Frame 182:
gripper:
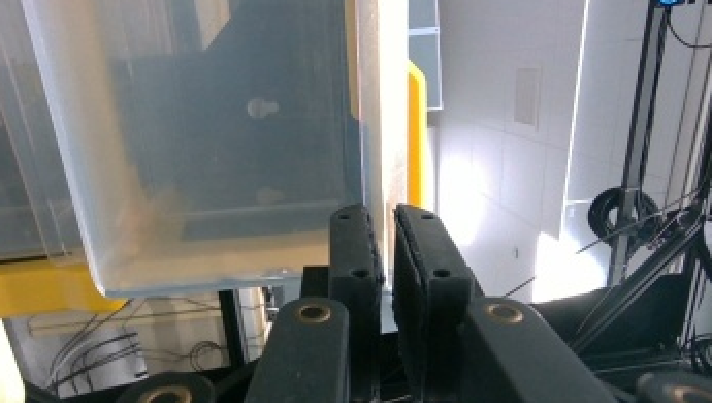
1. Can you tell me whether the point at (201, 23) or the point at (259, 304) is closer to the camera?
The point at (201, 23).
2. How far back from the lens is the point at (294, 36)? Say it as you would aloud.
One hundred twenty-eight millimetres.
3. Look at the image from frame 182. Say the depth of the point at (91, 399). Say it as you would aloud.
One thousand two hundred seventy-one millimetres.
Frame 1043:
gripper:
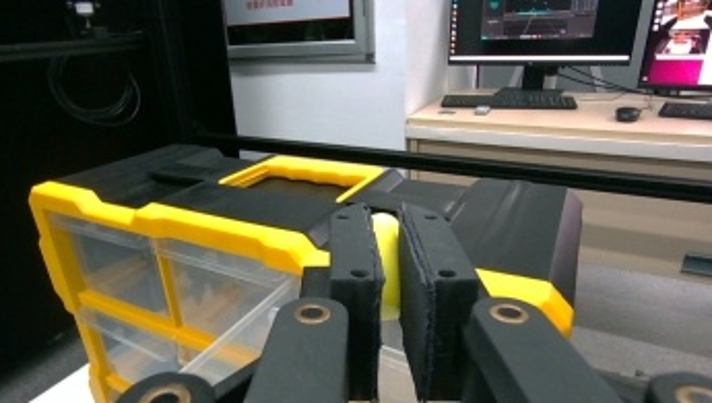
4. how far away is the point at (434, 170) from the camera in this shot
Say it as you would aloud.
One thousand one hundred thirty-one millimetres.
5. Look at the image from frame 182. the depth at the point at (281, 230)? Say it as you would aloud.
One hundred fifty-five millimetres.
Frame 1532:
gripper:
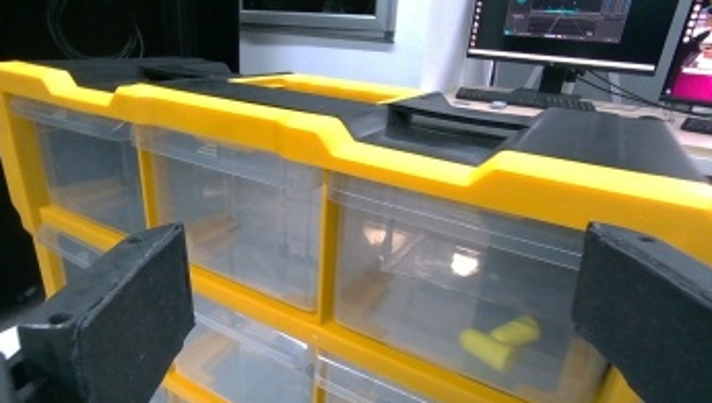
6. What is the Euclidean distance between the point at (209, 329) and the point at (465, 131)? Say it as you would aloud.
One hundred eighty-seven millimetres.
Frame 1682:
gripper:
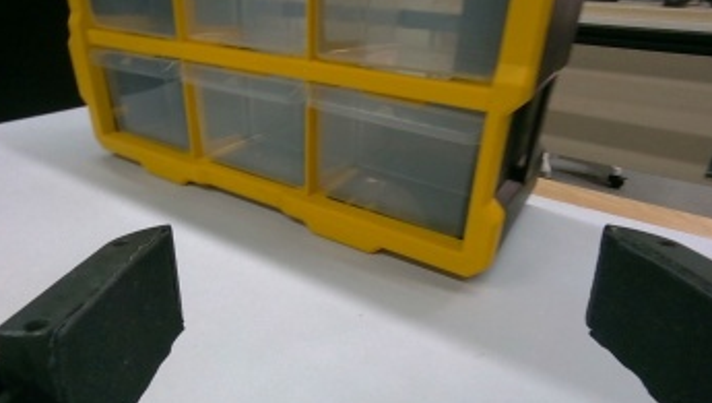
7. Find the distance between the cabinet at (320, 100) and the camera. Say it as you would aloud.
Two hundred eighty-three millimetres.
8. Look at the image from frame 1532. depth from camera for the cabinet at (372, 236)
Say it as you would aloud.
One hundred ninety-one millimetres.
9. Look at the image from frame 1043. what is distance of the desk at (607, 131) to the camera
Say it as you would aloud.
One thousand two hundred seven millimetres.
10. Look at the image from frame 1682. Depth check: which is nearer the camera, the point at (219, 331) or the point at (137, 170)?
The point at (219, 331).
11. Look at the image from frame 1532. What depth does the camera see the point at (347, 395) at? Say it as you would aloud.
Two hundred fifteen millimetres.
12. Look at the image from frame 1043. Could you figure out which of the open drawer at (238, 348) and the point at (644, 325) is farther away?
The point at (644, 325).
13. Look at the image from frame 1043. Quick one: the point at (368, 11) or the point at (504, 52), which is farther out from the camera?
The point at (504, 52).
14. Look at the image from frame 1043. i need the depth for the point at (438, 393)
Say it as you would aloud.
Eighty-two millimetres.
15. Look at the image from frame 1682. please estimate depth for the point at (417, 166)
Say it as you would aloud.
Two hundred seventy-seven millimetres.
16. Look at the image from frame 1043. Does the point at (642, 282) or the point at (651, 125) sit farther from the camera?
The point at (642, 282).
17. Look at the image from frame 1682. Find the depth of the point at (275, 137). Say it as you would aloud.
Three hundred thirty-three millimetres.
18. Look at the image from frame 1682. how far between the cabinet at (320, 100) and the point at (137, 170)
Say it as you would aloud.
Two hundred thirty millimetres.
